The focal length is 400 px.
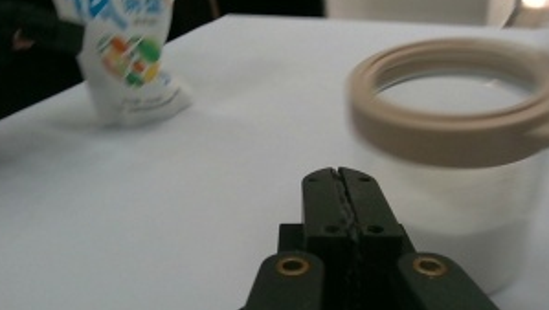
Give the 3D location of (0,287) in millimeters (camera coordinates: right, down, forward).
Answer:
(-156, 76, 234)

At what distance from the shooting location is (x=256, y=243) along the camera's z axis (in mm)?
226

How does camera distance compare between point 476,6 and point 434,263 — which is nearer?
point 434,263

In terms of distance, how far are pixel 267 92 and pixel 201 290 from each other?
0.228m

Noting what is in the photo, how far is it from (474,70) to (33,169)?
1.110 feet

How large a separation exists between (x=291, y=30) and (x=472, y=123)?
0.446 metres

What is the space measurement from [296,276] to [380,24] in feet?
1.599

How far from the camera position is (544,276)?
17.2 cm

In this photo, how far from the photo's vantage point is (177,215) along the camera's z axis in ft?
0.851

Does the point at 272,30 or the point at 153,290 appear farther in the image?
the point at 272,30

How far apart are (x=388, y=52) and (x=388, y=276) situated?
0.425 ft

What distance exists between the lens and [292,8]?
5.342ft

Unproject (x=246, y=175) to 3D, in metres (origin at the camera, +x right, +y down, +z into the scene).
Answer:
(-0.019, 0.015, 0.283)

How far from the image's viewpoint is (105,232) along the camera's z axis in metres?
0.259

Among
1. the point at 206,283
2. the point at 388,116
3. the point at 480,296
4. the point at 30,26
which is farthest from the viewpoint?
the point at 30,26

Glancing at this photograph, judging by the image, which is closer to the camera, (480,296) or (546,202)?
(480,296)

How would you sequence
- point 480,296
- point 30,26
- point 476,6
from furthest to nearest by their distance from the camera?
point 476,6
point 30,26
point 480,296

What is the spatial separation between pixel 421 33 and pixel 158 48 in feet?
0.954

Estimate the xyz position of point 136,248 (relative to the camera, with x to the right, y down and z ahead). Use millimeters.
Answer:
(-81, 56, 240)

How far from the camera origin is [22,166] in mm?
353

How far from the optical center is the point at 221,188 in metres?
0.276

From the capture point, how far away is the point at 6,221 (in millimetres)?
289

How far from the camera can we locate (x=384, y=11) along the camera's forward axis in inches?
67.01
